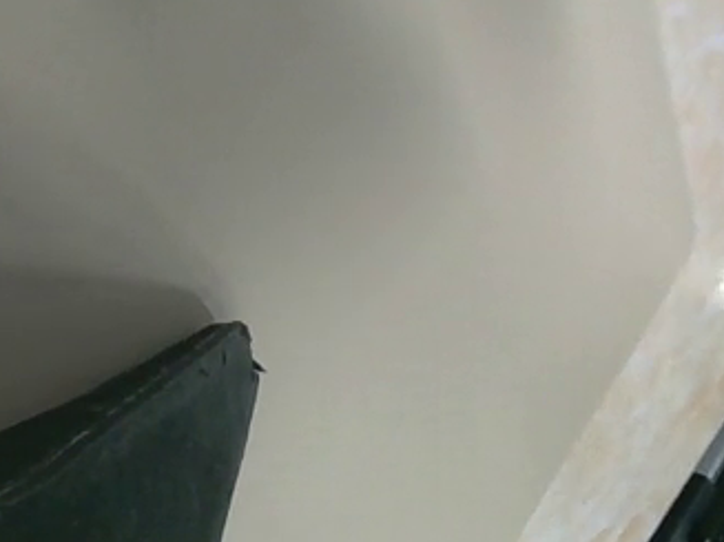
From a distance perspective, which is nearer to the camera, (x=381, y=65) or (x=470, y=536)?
(x=381, y=65)

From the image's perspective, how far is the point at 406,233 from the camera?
0.194 meters

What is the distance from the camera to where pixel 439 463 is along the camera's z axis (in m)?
0.232

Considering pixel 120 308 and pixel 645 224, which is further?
pixel 645 224

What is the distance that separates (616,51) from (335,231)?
0.311ft

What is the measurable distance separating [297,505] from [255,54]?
0.306ft

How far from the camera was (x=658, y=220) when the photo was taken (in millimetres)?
277

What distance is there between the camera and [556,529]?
0.971ft

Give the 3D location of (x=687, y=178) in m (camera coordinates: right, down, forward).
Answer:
(0.100, -0.028, 0.282)

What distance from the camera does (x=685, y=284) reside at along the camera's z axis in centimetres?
30.7

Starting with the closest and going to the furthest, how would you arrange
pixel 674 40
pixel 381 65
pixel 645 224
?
1. pixel 381 65
2. pixel 674 40
3. pixel 645 224

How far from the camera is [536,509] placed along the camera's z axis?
280mm

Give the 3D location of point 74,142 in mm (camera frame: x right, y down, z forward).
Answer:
(-39, -18, 137)

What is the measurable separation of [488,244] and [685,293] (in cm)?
12.3

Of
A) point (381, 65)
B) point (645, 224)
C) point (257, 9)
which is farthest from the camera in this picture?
point (645, 224)

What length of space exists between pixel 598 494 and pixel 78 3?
240 millimetres

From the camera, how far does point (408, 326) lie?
0.205 meters

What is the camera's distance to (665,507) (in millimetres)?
367

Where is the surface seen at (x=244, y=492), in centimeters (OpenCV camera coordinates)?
(-2.1, 4.1, 18.6)

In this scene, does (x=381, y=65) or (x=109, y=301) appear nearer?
(x=109, y=301)

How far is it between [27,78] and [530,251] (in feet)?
0.431

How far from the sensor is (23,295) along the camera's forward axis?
0.461 feet

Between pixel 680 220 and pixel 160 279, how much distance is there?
18.6 centimetres
